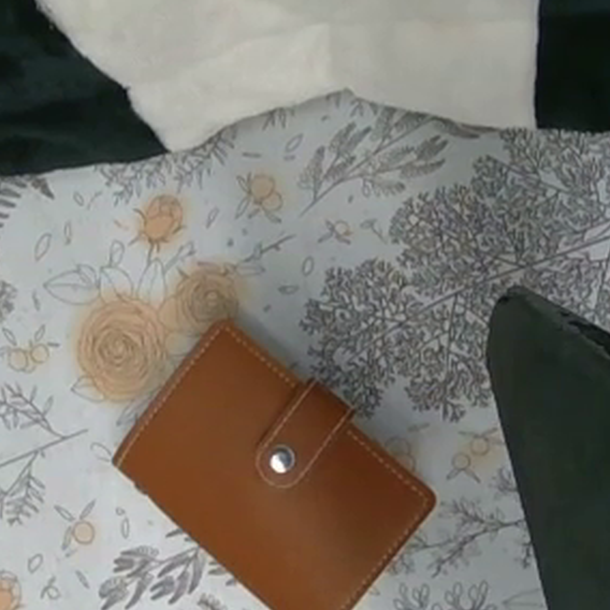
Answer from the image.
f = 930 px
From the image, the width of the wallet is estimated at 10 centimetres.
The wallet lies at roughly 35 centimetres from the camera.
